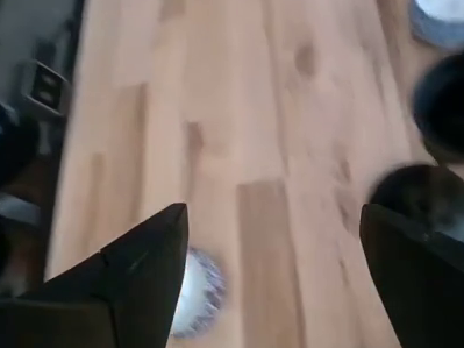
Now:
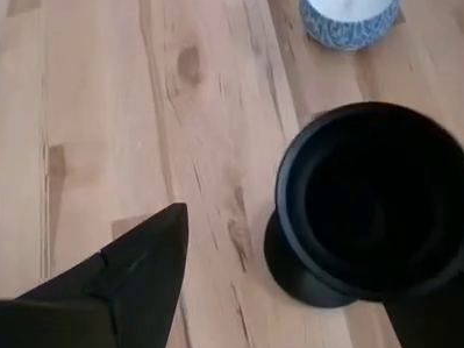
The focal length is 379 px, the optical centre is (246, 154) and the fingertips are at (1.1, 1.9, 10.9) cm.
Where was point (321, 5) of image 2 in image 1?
[428, 7]
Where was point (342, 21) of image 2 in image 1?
[447, 21]
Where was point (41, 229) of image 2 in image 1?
[181, 188]
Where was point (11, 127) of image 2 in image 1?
[159, 109]
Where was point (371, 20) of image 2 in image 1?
out of view
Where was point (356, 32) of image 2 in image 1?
[460, 29]
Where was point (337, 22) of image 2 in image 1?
[442, 22]
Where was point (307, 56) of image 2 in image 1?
[412, 51]
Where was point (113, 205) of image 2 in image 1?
[238, 172]
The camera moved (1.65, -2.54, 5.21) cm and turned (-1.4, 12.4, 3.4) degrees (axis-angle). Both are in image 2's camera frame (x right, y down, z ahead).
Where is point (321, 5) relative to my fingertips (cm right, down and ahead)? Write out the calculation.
Match in image 1: (428, 7)
Lens distortion: small
With the camera's turn undone = (428, 7) rotated by (1.4, -12.4, -3.4) degrees = (328, 0)
Disparity in x = 328 − 321 = 7 px, too small to triangulate
Depth ≈ 24.0 cm
Right of the camera = (x − centre x) × depth ÷ focal length = (321 − 246) × 24.0 ÷ 379 = 4.7 cm
Down from the camera = (y − centre y) × depth ÷ focal length = (5 − 154) × 24.0 ÷ 379 = -9.4 cm
Offset = (right, down, depth) − fingertips = (4.7, -9.4, 24.0) − (1.1, 1.9, 10.9) = (3.6, -11.3, 13.1) cm
If I closed now, would that point be between the fingertips? no
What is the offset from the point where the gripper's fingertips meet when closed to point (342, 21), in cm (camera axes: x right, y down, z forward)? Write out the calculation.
Match in image 1: (447, 21)
Lens distortion: small
With the camera's turn undone = (447, 21) rotated by (1.4, -12.4, -3.4) degrees = (345, 13)
Disparity in y = 13 − 21 = -8 px, too small to triangulate
Depth ≈ 22.9 cm
Right of the camera = (x − centre x) × depth ÷ focal length = (342 − 246) × 22.9 ÷ 379 = 5.8 cm
Down from the camera = (y − centre y) × depth ÷ focal length = (21 − 154) × 22.9 ÷ 379 = -8.0 cm
Offset = (right, down, depth) − fingertips = (5.8, -8.0, 22.9) − (1.1, 1.9, 10.9) = (4.7, -9.9, 12.0) cm
If I closed now, would that point be between the fingertips? no
